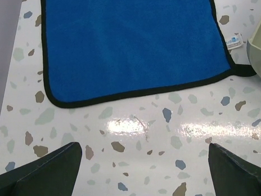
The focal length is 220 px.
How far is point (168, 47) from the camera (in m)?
0.340
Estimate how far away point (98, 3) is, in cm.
36.0
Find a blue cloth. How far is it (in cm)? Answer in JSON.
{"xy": [130, 30], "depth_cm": 34.8}
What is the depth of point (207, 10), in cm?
35.1
